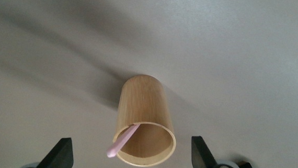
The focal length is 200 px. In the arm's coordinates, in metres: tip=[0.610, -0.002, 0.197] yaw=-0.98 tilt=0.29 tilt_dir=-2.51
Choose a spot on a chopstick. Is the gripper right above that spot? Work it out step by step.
Chopstick: pixel (122, 140)
Spot straight below the gripper: (136, 56)
Offset right in the image ≈ -0.011 m
Offset up in the image ≈ -0.022 m
Image right, in the arm's axes = (cos(yaw), sin(yaw)) = (cos(-0.98), sin(-0.98)) = (0.557, -0.830)
Image up, in the arm's axes = (-sin(yaw), cos(yaw)) = (0.830, 0.557)
Move = offset right * image right + offset up * image up = -0.011 * (0.557, -0.830) + (-0.022) * (0.830, 0.557) = (-0.024, -0.003) m
Goal = tip + move = (0.610, -0.002) + (-0.024, -0.003) = (0.586, -0.005) m
Length of the move = sqrt((-0.024)^2 + (-0.003)^2) = 0.024 m
Lined up (within 0.02 m)? 0.024 >= 0.02, so no
